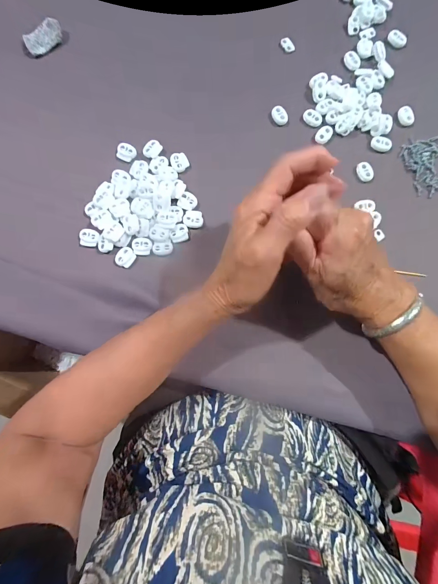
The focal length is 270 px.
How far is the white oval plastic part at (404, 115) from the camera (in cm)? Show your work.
Edges: (406, 105), (406, 127)
Physical size ≈ 2.5 cm
Apparent size = 127 - 105 = 22 px
Depth = focal length × physical size / apparent size = 270 × 2.5 / 22 = 30.7 cm
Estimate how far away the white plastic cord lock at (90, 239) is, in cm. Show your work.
Edges: (79, 237), (99, 237)
Physical size ≈ 2.3 cm
Apparent size = 99 - 79 = 20 px
Depth = focal length × physical size / apparent size = 270 × 2.3 / 20 = 31.1 cm
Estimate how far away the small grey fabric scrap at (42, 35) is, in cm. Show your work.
Edges: (26, 49), (60, 25)
Physical size ≈ 5.1 cm
Apparent size = √((60 - 26)² + (49 - 25)²) = 42 px
Depth = focal length × physical size / apparent size = 270 × 5.1 / 42 = 32.8 cm
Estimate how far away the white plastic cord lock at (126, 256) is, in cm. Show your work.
Edges: (131, 248), (119, 266)
Physical size ≈ 2.4 cm
Apparent size = √((131 - 119)² + (266 - 248)²) = 22 px
Depth = focal length × physical size / apparent size = 270 × 2.4 / 22 = 29.5 cm
